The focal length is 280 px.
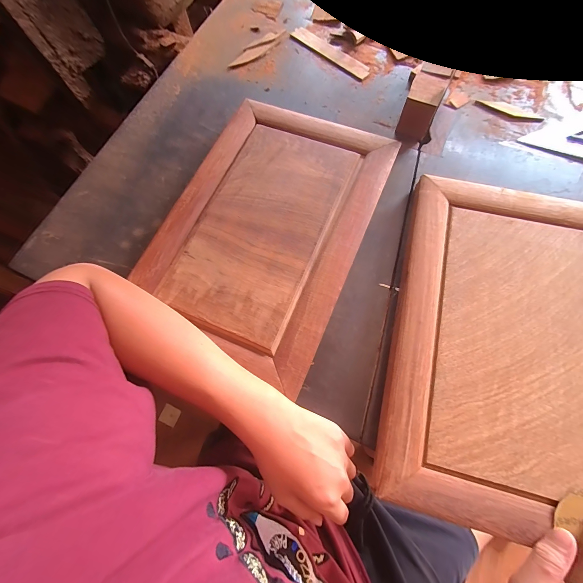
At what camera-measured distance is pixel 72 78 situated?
1.887 feet

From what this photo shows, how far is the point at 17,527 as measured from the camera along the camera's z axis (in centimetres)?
10.4

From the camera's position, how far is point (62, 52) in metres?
0.544

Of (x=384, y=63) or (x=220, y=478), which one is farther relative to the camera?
(x=384, y=63)

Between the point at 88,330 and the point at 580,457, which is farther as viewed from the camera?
the point at 580,457

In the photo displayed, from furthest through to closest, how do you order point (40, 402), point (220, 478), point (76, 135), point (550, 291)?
point (76, 135) → point (550, 291) → point (220, 478) → point (40, 402)

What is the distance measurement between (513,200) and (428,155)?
13.1 centimetres

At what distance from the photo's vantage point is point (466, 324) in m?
0.304

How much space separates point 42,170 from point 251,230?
1263 mm

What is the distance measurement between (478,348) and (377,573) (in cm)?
34.7

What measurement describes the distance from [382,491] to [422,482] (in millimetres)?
38

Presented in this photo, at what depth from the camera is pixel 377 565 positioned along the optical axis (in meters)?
0.386

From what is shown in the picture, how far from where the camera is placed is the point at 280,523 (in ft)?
1.017

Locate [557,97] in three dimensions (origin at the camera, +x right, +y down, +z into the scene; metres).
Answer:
(0.418, -0.304, 0.440)

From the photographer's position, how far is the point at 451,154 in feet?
1.342

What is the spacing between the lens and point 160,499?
0.561 feet

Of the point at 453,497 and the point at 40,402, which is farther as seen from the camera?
the point at 453,497

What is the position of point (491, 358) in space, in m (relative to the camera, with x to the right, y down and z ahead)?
(0.208, 0.069, 0.291)

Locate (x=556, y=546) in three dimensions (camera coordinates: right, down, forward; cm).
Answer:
(21.8, 20.9, 23.0)

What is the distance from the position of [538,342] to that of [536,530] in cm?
16.9

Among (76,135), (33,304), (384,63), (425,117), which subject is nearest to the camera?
(33,304)

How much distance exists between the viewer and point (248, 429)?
249 mm

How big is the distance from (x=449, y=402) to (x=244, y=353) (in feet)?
0.707
